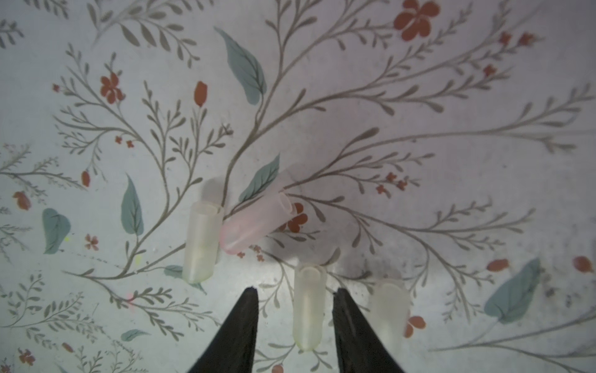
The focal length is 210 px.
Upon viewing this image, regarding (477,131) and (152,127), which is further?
(152,127)

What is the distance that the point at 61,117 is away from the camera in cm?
11.0

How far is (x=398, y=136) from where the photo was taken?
8.7cm

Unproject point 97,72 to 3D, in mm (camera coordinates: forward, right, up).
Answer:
(102, -97, 50)

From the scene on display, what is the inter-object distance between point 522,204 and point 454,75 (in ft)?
0.188

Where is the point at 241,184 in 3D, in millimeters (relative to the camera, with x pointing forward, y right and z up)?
(103, -27, -2)

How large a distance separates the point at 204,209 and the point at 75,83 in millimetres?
89

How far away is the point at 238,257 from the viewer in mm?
112

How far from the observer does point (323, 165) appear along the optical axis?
94 mm

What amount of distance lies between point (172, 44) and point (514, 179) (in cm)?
15.5

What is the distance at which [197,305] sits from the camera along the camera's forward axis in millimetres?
124

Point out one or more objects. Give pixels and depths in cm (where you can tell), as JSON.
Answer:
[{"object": "clear pen cap", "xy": [309, 307]}, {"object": "pinkish cap", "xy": [255, 224], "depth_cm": 9.7}]

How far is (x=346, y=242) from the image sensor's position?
101mm

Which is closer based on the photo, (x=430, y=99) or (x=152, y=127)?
(x=430, y=99)

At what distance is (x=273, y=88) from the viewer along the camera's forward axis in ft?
0.297

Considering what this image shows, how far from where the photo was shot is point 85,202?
4.72 inches

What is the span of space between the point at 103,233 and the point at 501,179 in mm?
203
